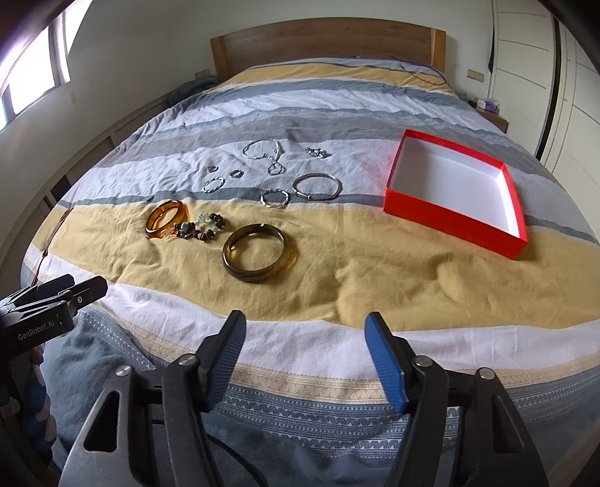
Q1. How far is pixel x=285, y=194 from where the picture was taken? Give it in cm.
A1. 31.6 centimetres

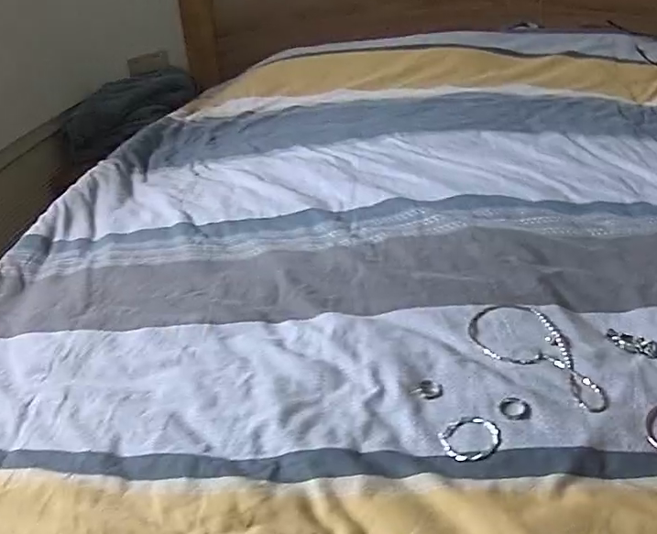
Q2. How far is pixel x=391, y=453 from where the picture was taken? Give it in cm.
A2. 37.9 centimetres

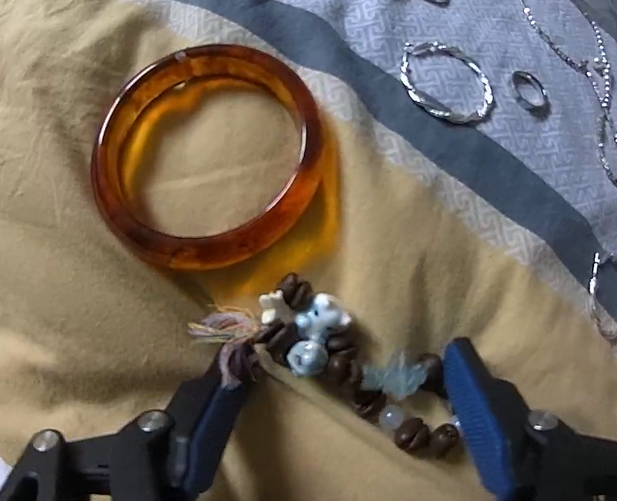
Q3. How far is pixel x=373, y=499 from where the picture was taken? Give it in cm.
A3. 9.4 centimetres

